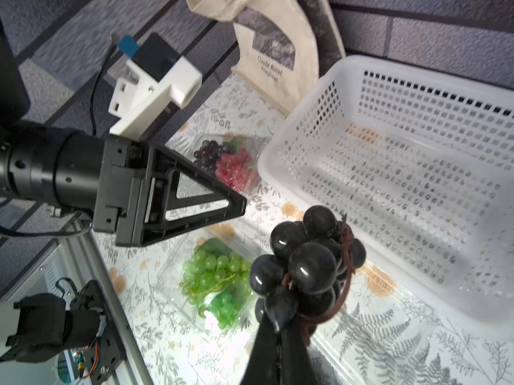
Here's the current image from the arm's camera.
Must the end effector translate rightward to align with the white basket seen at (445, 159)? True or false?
true
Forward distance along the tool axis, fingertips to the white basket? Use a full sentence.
The remaining forward travel before the fingers are even with the white basket is 28.6 centimeters.
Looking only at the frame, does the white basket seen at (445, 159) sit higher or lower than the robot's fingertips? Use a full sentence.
In the frame, the white basket seen at (445, 159) appears higher than the robot's fingertips.
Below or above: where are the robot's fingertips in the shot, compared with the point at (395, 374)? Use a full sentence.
The robot's fingertips appear above the point at (395, 374) in the shot.
